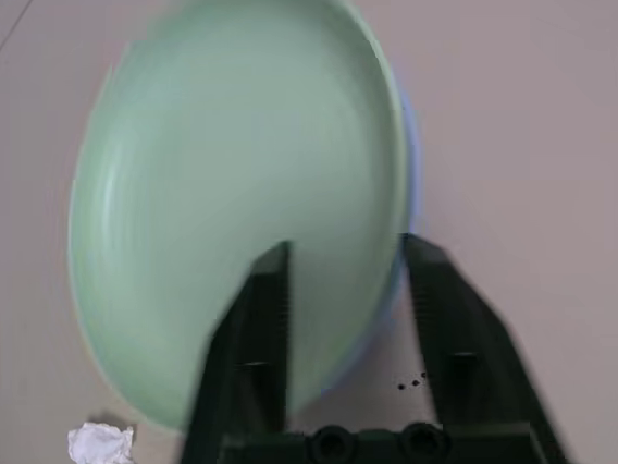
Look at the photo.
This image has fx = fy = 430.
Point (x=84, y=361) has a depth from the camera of 10.2 inches.
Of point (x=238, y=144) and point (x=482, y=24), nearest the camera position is point (x=482, y=24).
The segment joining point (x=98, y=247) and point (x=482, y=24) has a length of 8.2 inches.
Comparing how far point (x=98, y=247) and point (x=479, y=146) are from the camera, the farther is point (x=98, y=247).
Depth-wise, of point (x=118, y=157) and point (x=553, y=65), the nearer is point (x=553, y=65).
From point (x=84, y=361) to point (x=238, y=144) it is 6.6 inches.
